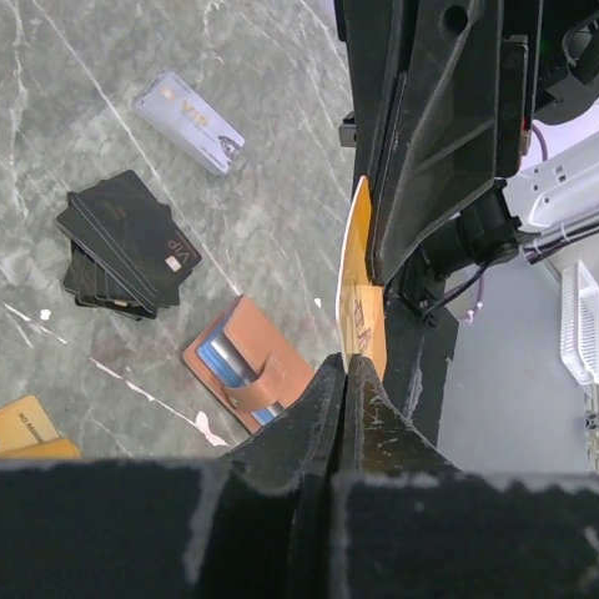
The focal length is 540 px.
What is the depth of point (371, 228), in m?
0.16
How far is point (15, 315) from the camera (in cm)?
32.2
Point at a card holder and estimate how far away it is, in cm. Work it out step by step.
Pixel: (283, 373)
Edges: (215, 396), (282, 334)
Size in the image = √((282 - 215)² + (396 - 334)²) = 91 px
Real size ≈ 7.1 cm
Depth = focal length × real size / size in the image = 540 × 7.1 / 91 = 42.1 cm
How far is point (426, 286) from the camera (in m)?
0.66
